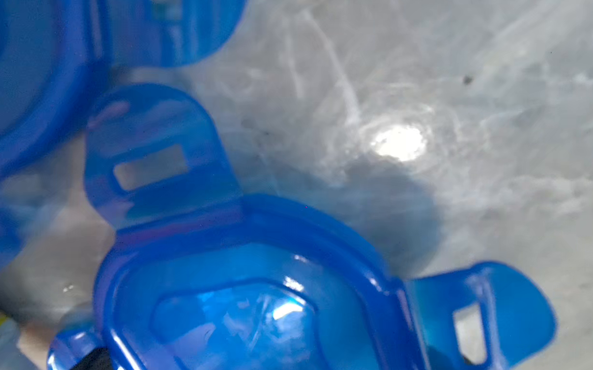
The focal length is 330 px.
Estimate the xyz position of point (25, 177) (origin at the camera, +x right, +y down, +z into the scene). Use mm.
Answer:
(-66, -2, 74)

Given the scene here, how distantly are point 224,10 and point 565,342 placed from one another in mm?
139

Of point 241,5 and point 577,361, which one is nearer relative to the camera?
point 241,5

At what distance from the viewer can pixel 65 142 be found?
0.238 ft

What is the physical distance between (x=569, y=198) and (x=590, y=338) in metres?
0.05

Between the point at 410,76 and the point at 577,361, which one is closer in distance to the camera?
the point at 410,76

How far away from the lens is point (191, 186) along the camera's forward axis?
77mm

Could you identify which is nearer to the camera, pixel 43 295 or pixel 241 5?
pixel 241 5

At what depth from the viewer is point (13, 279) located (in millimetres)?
85

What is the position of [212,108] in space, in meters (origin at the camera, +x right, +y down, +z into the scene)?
(-0.020, -0.017, 0.073)

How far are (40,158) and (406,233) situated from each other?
0.310 ft

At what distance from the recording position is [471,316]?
4.17 inches

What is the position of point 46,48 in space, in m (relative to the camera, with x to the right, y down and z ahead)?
(-0.052, -0.026, 0.063)

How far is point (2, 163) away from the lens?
0.07 m

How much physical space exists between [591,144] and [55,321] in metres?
0.15

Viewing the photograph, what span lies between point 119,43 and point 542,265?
124 mm

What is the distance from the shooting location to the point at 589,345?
11.6 cm

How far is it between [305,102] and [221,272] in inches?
1.67

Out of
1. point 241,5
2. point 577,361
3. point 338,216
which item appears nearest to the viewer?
point 241,5

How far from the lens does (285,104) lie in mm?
75

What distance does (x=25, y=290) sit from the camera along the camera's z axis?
8.7 cm

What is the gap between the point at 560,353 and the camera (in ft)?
0.38

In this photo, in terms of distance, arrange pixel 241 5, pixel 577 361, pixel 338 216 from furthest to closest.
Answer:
pixel 577 361 > pixel 338 216 > pixel 241 5
